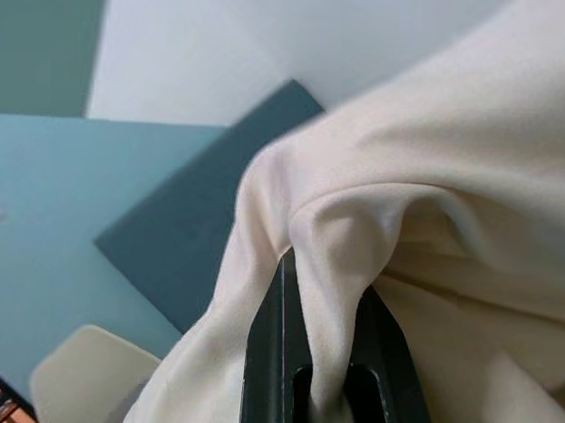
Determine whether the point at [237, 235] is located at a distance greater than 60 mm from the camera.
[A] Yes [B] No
[A] Yes

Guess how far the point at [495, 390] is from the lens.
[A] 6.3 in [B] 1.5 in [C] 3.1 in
[C] 3.1 in

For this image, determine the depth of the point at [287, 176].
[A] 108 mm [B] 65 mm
[A] 108 mm

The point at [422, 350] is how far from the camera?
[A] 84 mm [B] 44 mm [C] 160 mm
[A] 84 mm

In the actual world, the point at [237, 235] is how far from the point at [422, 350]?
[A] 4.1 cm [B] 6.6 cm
[B] 6.6 cm

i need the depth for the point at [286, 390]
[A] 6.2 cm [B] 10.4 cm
[A] 6.2 cm

